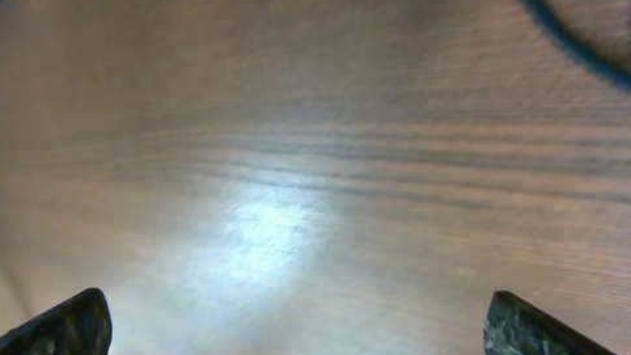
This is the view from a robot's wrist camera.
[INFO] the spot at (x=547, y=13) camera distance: 136 mm
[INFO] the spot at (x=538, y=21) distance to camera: 138 mm
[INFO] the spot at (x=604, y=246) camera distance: 158 mm
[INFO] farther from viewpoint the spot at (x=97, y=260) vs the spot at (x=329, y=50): the spot at (x=97, y=260)
